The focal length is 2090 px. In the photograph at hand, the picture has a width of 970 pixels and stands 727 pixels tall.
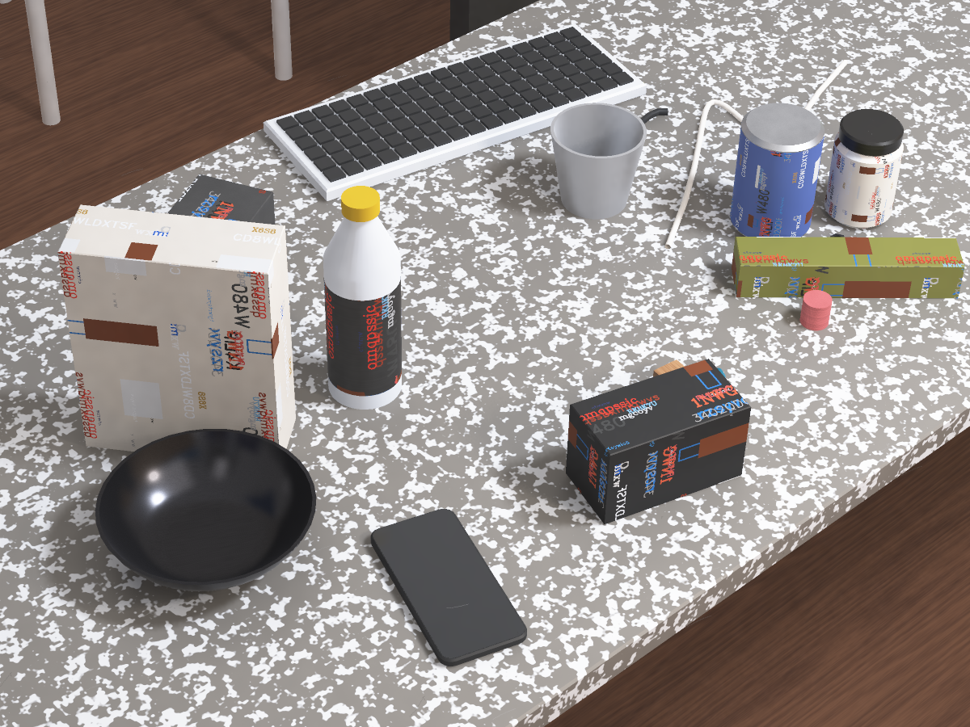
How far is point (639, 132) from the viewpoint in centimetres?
190.9

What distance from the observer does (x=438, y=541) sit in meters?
1.603

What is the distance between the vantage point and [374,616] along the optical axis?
1.556m

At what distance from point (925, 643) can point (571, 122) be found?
3.015ft

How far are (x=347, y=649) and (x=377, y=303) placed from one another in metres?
0.286

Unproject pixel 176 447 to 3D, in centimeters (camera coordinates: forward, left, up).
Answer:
(163.7, 24.2, -6.6)

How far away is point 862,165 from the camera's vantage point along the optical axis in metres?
1.870

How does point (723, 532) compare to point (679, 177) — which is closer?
point (723, 532)

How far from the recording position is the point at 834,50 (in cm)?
214.7

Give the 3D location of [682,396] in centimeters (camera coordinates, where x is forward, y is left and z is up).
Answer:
(163.2, -15.4, -2.6)

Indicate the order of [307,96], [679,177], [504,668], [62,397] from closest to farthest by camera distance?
[504,668], [62,397], [679,177], [307,96]

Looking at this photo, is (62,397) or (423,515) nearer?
(423,515)

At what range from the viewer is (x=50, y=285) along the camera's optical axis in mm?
1839

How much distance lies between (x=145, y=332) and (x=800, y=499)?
1.737ft

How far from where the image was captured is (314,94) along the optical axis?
3353 mm

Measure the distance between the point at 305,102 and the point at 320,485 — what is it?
5.778ft

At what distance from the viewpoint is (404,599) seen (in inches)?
61.55
